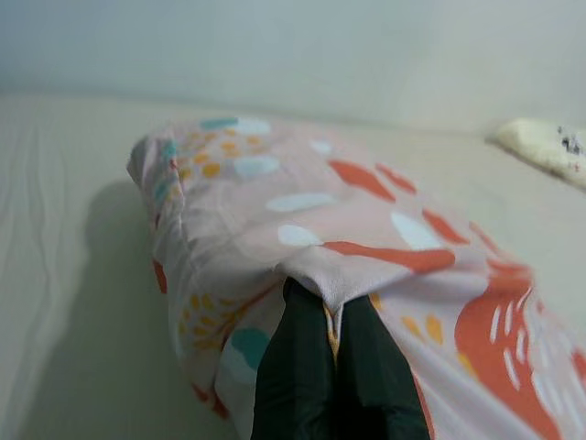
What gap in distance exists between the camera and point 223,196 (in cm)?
21.9

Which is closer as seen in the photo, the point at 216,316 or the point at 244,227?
the point at 216,316

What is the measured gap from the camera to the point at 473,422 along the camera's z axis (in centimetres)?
11.6

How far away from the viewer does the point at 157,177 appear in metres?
0.261

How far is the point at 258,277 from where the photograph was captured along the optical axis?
0.130m

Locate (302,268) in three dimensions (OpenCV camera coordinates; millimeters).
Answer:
(2, 12, 88)

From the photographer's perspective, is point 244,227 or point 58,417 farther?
point 58,417

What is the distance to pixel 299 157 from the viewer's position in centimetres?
27.6

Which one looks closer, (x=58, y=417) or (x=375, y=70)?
(x=58, y=417)

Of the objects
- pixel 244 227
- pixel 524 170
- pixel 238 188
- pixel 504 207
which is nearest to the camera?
pixel 244 227

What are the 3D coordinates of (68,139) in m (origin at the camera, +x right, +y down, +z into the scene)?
(-0.339, -0.118, 0.553)

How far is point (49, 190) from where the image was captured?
45.6 cm

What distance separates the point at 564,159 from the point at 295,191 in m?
1.069

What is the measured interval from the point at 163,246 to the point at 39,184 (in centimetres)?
35.1

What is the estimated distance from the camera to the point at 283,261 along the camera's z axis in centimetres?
9.8

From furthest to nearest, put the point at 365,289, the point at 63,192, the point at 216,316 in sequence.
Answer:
the point at 63,192
the point at 216,316
the point at 365,289

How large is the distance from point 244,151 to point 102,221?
25.3 centimetres

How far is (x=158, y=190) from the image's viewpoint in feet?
0.820

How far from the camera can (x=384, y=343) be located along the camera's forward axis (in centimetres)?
7.3

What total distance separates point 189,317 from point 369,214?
111 millimetres

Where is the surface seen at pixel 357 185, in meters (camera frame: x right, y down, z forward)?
(0.041, -0.022, 0.251)

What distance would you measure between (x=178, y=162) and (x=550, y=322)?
260 mm

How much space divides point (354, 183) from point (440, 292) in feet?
0.402
